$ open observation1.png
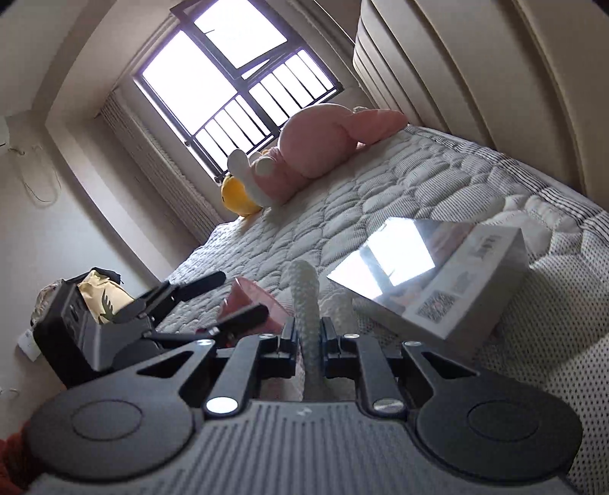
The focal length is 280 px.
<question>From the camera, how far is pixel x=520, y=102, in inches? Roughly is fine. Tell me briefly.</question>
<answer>Maybe 7 inches.</answer>
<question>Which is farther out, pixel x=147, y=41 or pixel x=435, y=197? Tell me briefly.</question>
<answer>Pixel x=147, y=41 is deeper.</answer>
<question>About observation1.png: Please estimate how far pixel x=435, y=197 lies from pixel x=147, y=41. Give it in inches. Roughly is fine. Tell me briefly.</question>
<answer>Best guess: 110 inches.</answer>
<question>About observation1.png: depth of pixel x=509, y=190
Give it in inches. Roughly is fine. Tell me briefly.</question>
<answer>It's 8 inches away.</answer>
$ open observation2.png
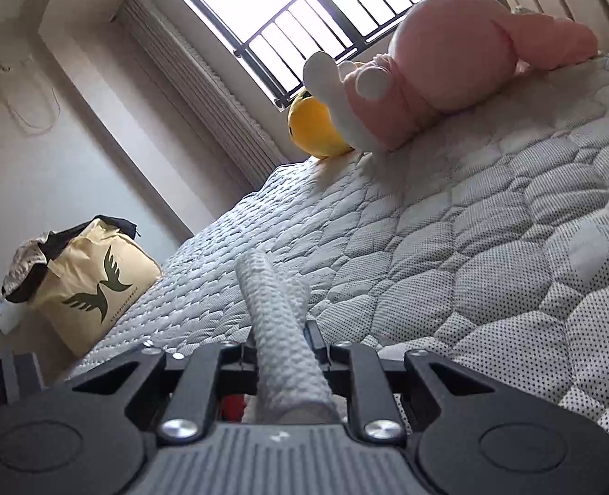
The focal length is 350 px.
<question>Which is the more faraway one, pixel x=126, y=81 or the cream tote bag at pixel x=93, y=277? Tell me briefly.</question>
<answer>The farther one is pixel x=126, y=81.</answer>
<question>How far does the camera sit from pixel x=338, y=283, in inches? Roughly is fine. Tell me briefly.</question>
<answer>Roughly 14 inches from the viewpoint.</answer>
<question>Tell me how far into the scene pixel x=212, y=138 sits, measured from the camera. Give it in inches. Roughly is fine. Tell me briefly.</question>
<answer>It's about 93 inches away.</answer>
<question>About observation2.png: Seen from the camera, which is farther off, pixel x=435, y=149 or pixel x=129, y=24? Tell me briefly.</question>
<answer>I'd go with pixel x=129, y=24.</answer>
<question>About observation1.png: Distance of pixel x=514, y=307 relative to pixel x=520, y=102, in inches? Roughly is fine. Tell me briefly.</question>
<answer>My estimate is 8 inches.</answer>
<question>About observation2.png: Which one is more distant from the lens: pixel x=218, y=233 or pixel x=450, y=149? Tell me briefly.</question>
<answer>Pixel x=218, y=233 sits farther back.</answer>
